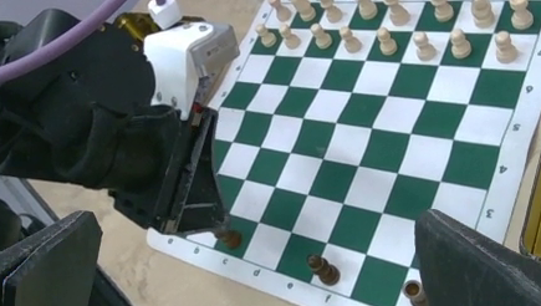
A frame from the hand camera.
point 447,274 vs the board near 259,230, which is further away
The board near 259,230
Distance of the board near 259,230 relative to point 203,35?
19.7 centimetres
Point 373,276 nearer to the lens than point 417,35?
Yes
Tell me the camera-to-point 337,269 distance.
43.9 centimetres
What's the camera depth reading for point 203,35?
37.6 centimetres
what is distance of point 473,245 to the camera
11.1 centimetres
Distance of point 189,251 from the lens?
52.2 centimetres
